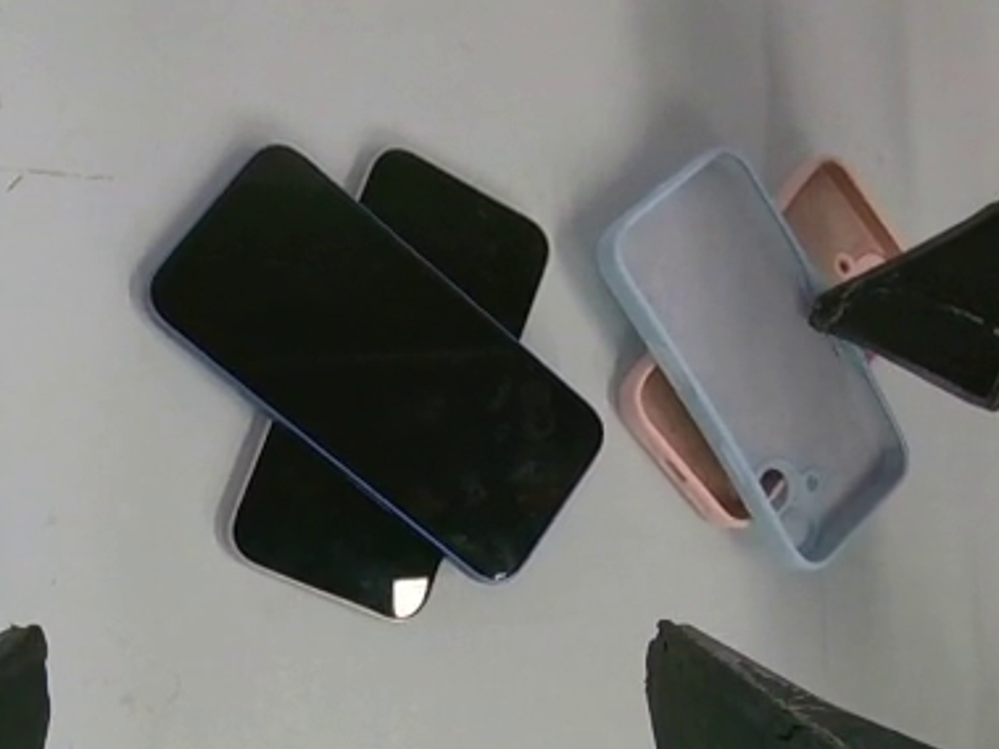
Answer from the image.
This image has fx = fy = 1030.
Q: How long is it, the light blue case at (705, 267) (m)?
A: 0.154 m
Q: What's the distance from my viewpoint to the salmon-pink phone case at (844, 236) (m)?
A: 0.425 m
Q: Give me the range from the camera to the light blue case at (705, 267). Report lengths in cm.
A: 38.0 cm
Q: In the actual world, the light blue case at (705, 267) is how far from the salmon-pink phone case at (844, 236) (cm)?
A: 9.0 cm
